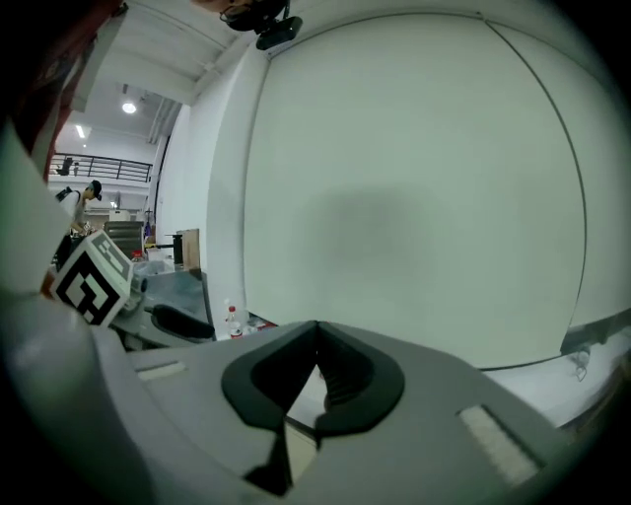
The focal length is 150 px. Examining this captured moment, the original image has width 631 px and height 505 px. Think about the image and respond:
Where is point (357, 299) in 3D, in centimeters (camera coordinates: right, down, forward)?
(14.4, 17.7, 51.8)

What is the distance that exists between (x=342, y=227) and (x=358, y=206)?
92 millimetres

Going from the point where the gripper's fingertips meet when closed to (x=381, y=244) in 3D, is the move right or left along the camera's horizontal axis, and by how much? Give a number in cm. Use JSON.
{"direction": "right", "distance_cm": 21.7}

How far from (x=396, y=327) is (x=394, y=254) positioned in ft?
0.854

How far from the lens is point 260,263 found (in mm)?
740

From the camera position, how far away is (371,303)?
0.496 meters

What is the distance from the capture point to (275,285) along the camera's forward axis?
699 mm

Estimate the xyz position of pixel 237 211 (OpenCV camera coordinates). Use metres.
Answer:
(-0.459, -0.223, 0.770)

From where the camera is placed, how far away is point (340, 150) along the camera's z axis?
0.513 metres

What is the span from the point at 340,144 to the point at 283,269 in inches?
23.08

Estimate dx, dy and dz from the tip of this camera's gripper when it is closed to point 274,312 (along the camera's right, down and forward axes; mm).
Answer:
(-216, 263, 610)

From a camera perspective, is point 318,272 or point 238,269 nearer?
point 318,272

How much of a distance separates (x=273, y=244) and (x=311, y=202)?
0.874ft

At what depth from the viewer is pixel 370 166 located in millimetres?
469

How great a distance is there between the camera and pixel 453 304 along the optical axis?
368mm

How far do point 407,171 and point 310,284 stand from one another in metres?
0.556

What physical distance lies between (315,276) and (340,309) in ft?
0.528

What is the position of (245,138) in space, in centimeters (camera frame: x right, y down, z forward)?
(-44.7, -69.8, 74.2)

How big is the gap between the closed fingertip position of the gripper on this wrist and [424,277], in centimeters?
46.4

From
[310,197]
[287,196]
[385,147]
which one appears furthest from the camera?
[287,196]

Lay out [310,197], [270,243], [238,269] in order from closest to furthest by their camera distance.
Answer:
[310,197]
[270,243]
[238,269]

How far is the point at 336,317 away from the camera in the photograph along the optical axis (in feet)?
1.834

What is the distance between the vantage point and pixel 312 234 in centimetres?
59.0

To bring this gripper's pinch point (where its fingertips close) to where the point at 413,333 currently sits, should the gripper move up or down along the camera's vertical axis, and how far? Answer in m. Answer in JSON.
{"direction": "down", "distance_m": 0.237}

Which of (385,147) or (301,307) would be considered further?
(301,307)

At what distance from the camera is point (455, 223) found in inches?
14.10
